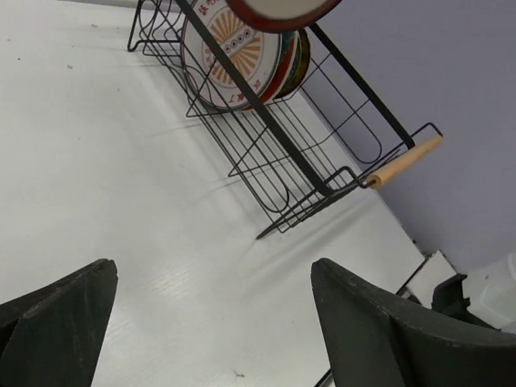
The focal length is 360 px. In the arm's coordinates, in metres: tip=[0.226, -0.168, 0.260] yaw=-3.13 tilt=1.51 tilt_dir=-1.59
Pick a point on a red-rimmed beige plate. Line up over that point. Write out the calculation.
Red-rimmed beige plate: pixel (268, 15)
Where the gripper would land: (94, 376)
Gap right in the image ≈ 0.069 m
Gap up in the image ≈ 0.332 m
Image right, in the arm's axes = (cos(yaw), sin(yaw)) = (cos(-3.13), sin(-3.13)) = (-1.000, -0.012)
Image up, in the arm's axes = (-sin(yaw), cos(yaw)) = (0.012, -1.000)
Move = gap right × image right + gap up × image up = 0.069 × (-1.000, -0.012) + 0.332 × (0.012, -1.000) = (-0.065, -0.333) m
New position = tip + move = (0.226, -0.168) + (-0.065, -0.333) = (0.161, -0.501) m
Distance to move = √((-0.065)² + (-0.333)²) = 0.339 m
Lined up before the move (within 0.02 m)? 0.339 ≥ 0.02, so no
